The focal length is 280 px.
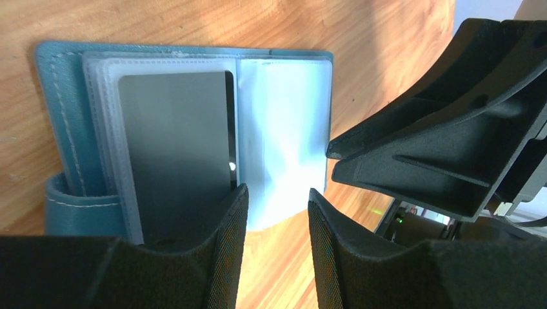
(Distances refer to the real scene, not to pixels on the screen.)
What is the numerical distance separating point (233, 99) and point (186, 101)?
0.027 m

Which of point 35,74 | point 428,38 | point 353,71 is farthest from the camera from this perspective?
point 428,38

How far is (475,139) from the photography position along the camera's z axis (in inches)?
5.75

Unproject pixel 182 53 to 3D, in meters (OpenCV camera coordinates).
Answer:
(-0.039, -0.043, 0.113)

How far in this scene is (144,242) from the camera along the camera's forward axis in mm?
103

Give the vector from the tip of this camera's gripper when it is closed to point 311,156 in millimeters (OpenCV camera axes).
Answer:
(22, -19, 32)

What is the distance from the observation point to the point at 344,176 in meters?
0.162

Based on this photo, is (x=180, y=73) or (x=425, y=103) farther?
(x=425, y=103)

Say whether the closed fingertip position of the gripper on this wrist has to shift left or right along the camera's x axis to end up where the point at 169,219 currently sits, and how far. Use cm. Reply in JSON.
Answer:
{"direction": "left", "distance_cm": 4.3}

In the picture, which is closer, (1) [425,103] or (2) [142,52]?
(2) [142,52]

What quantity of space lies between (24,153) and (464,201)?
7.94 inches

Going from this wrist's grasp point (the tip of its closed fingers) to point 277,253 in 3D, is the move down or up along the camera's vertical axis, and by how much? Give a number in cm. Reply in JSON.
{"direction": "down", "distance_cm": 5.3}

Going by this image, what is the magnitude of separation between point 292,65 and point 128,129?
0.300ft

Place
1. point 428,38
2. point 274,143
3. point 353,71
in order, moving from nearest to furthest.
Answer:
point 274,143
point 353,71
point 428,38

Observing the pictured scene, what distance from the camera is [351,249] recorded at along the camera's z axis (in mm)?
68

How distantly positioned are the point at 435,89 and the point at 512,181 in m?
0.067

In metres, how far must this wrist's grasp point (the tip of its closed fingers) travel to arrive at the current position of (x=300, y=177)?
0.034

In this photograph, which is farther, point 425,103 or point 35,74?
point 425,103

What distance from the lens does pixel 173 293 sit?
2.08 inches

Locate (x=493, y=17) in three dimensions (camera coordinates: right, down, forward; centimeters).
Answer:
(32.1, -21.0, 41.0)

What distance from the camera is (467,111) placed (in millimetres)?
133

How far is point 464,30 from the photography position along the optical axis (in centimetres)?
16.8

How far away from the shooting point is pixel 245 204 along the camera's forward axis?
0.443ft

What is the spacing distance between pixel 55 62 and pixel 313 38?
0.138 m

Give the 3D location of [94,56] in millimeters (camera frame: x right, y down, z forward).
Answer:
(-57, -31, 85)

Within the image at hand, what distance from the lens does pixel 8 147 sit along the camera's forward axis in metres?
0.083

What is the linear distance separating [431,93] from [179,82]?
5.88 inches
